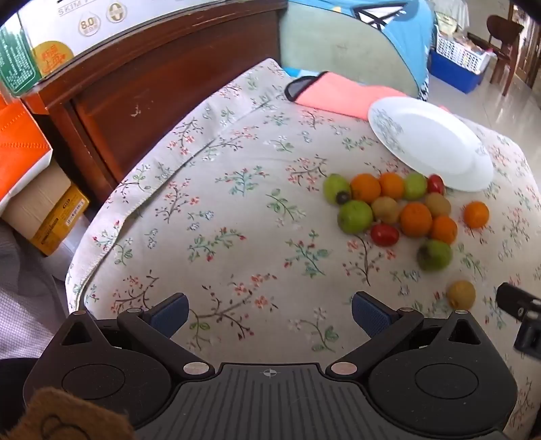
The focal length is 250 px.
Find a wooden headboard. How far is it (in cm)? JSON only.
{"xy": [113, 101], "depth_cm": 21.5}
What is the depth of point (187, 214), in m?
0.252
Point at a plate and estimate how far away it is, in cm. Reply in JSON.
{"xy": [423, 135], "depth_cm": 29.8}
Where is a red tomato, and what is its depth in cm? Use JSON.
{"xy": [384, 236], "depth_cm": 20.4}
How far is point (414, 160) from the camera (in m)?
0.257
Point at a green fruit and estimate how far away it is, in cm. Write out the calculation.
Location: (355, 217)
Edge pixels: (355, 200), (355, 233)
Span in the image = 233 − 200 = 33 px
True span ≈ 2.9 cm
Distance from the camera = focal length × true span / span in the image = 250 × 2.9 / 33 = 22.0 cm
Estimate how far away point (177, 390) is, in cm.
5.1
